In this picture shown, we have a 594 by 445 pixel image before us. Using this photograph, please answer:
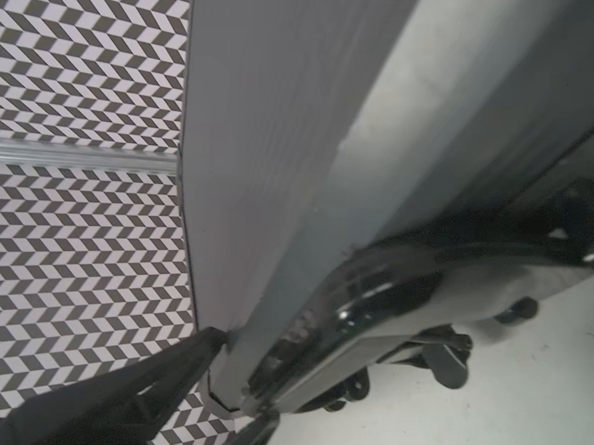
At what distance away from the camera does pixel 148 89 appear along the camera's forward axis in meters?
0.696

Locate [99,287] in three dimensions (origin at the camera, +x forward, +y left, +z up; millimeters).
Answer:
(675, 384, -119)

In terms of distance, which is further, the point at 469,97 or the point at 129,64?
the point at 129,64

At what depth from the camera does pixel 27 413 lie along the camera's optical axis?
0.132 m

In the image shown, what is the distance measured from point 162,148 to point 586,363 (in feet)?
2.719

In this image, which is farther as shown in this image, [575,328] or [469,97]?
[575,328]

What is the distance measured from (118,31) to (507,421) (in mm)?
674

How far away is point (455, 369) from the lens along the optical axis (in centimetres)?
14.8

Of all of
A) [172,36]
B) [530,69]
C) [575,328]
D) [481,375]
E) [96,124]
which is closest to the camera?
[530,69]

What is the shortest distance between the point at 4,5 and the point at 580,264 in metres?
0.700

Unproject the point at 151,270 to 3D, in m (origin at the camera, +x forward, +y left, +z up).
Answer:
(0.729, 0.303, -0.095)

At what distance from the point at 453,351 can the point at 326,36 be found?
0.415 ft

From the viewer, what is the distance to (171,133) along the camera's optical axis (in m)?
0.799

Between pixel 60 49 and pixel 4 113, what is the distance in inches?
7.03

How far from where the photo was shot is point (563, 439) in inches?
5.42

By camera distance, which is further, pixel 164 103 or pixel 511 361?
pixel 164 103

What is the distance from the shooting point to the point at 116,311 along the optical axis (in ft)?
2.204

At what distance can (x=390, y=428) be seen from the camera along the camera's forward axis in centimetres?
22.4

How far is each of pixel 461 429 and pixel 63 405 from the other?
18.6cm

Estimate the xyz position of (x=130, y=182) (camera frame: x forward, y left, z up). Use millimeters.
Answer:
(773, 359, 77)

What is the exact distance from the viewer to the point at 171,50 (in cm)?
64.0

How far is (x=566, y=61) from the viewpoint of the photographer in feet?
0.166

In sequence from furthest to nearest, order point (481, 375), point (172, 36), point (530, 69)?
point (172, 36) > point (481, 375) > point (530, 69)
